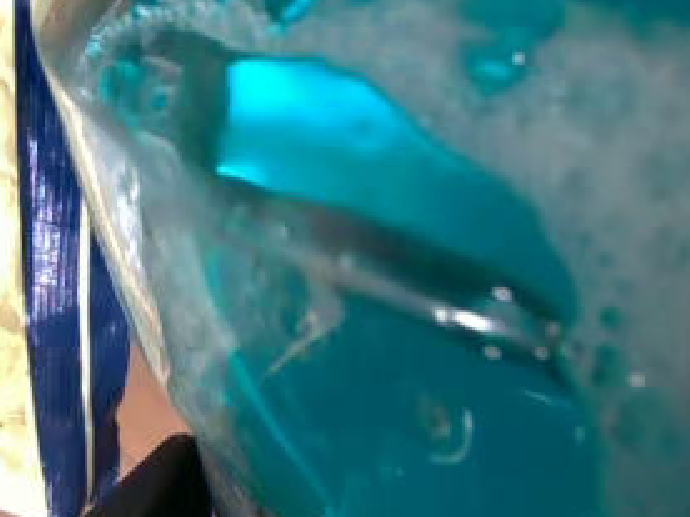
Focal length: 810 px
1. Please compare pixel x=161, y=218 and pixel x=83, y=398 and say which is nearer to the camera. Reply in plain English.
Of pixel x=161, y=218 and pixel x=83, y=398, nearest the camera position is pixel x=161, y=218.
2. What distance is pixel x=311, y=335 from the camera at? (Unit: cm) Reply in plain English.
The distance between the lens and pixel x=311, y=335 is 6.6cm.
3. Quick one: depth of pixel x=333, y=418? (Unit: cm) Reply in plain English.
The photo places pixel x=333, y=418 at a depth of 6.6cm.
